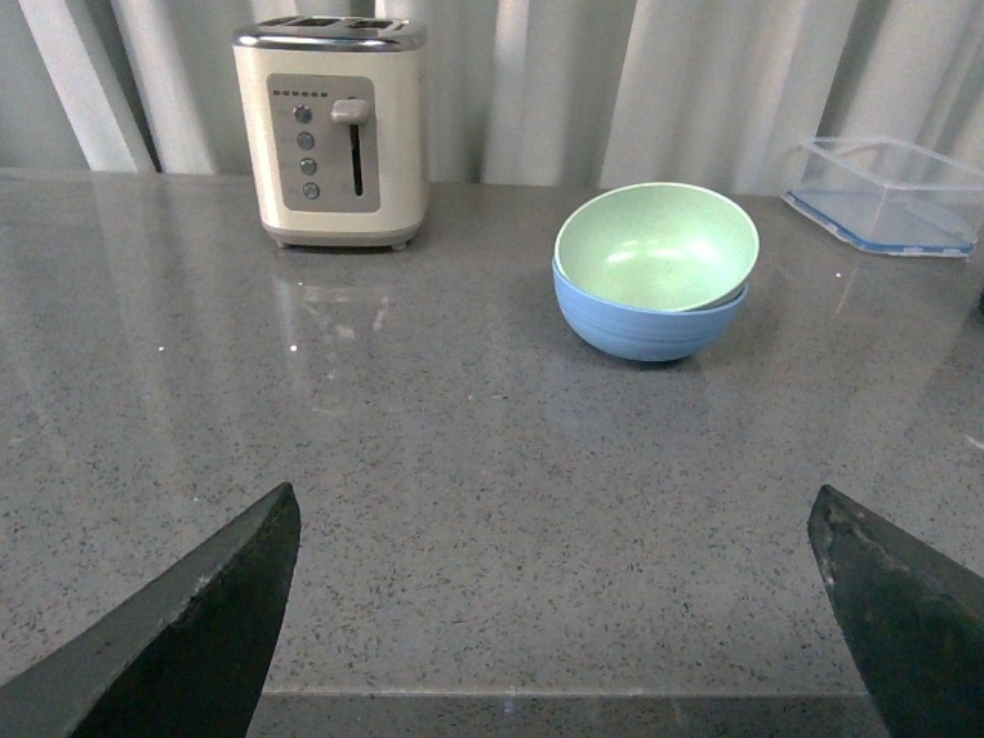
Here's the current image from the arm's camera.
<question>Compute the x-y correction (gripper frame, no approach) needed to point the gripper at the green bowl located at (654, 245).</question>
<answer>right: 4.5 inches, down: 2.9 inches</answer>
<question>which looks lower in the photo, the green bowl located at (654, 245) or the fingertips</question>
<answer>the fingertips</answer>
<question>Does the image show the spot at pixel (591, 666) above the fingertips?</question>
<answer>no</answer>
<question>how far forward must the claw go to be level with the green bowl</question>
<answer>14.5 inches</answer>
